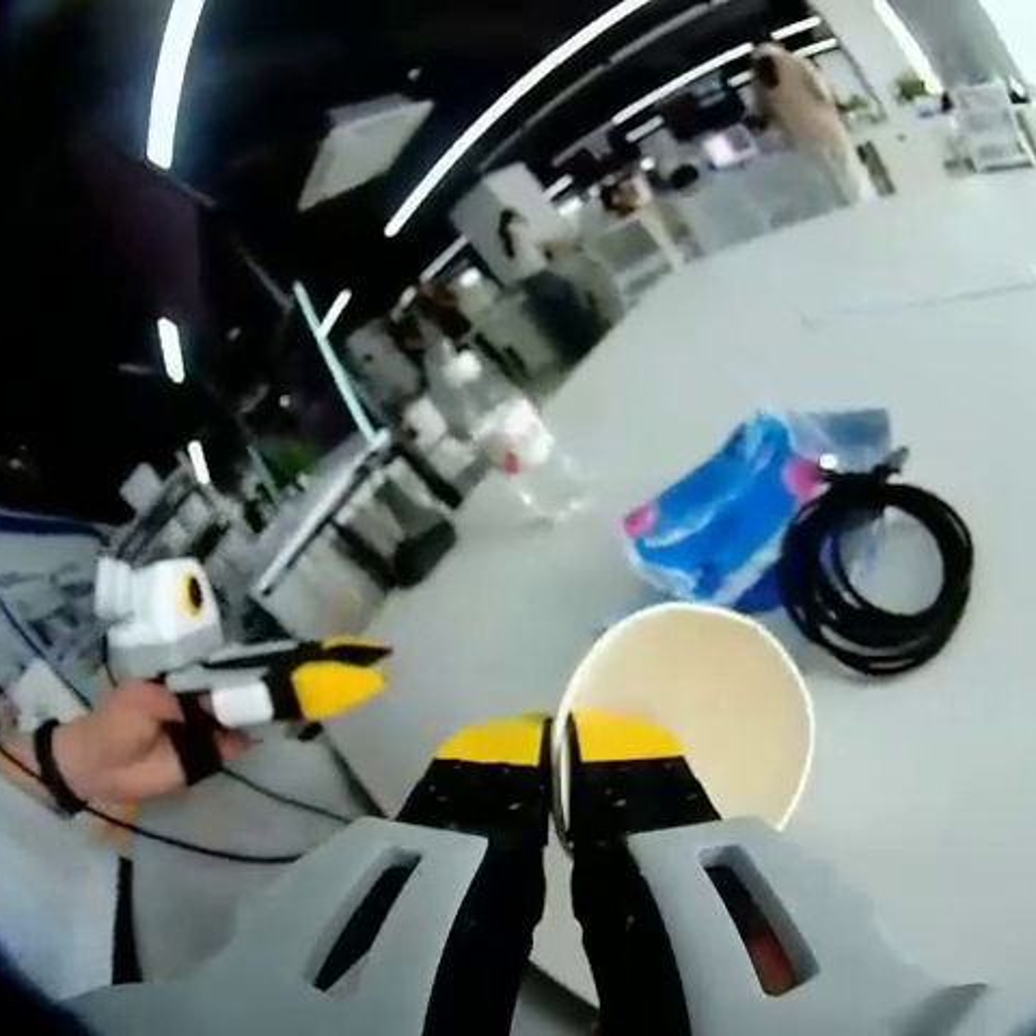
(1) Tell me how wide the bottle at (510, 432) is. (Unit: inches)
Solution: 2.3 inches
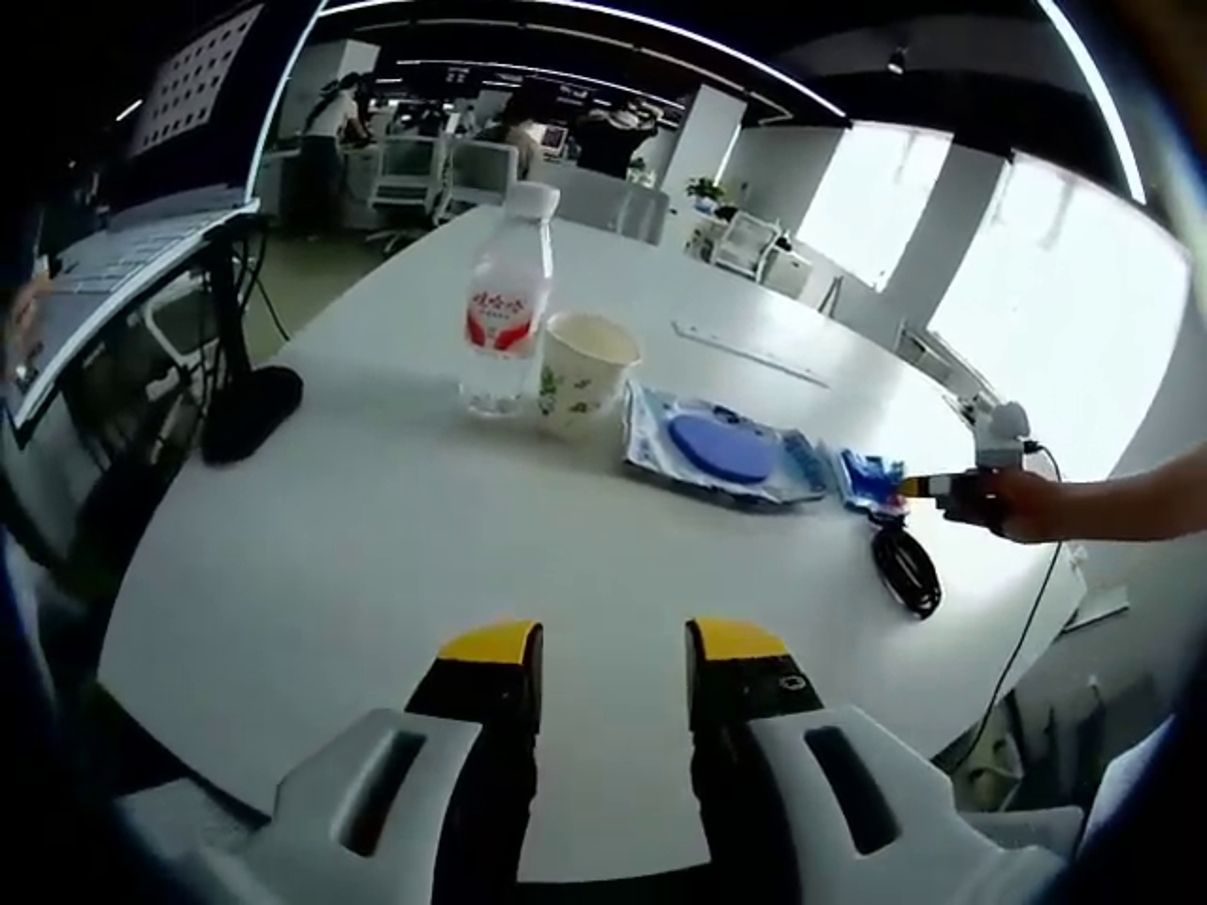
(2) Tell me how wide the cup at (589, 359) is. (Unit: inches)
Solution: 2.4 inches
